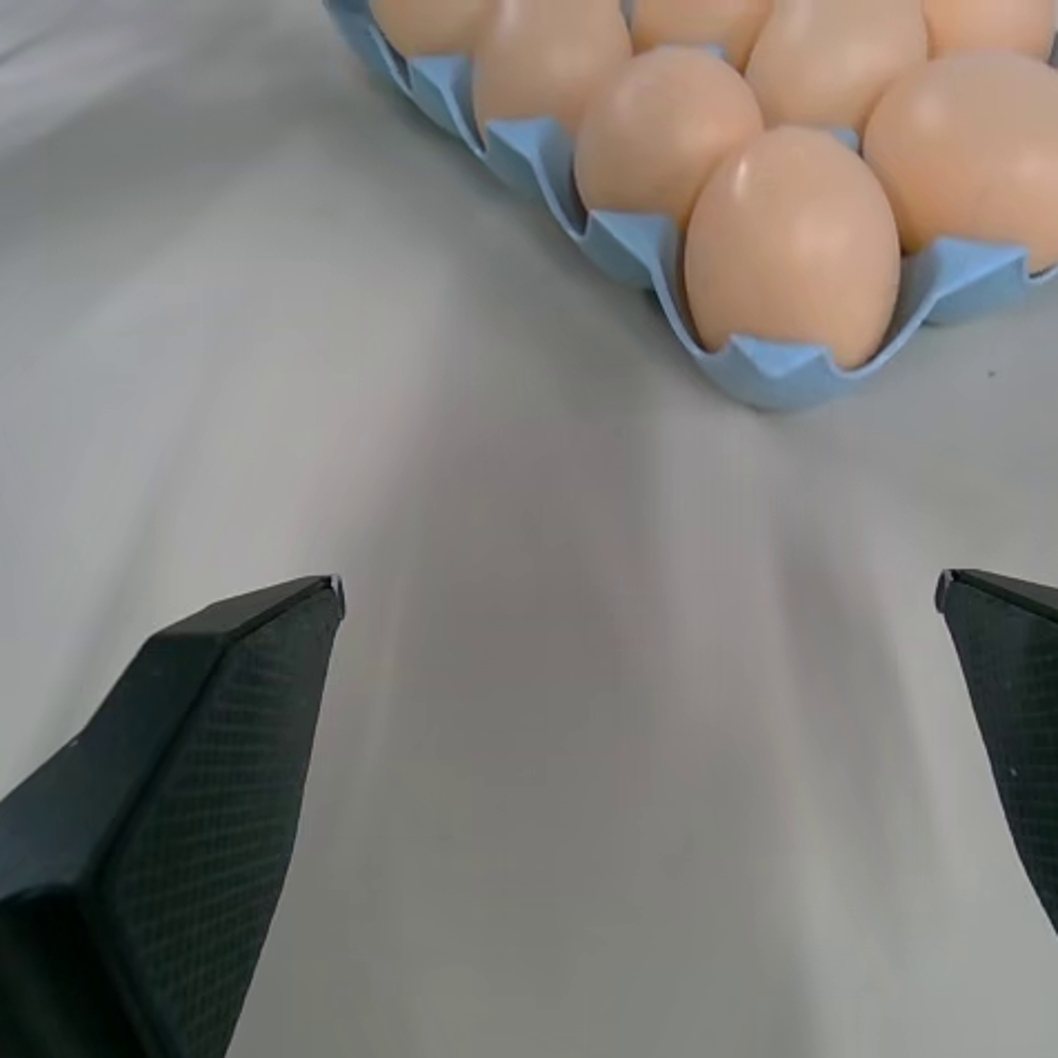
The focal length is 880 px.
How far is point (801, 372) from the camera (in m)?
0.15
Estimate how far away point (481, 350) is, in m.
0.21
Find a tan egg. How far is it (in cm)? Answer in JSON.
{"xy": [985, 145], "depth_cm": 16.3}
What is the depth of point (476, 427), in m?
0.19
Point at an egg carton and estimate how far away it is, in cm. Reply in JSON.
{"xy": [956, 278], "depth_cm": 15.7}
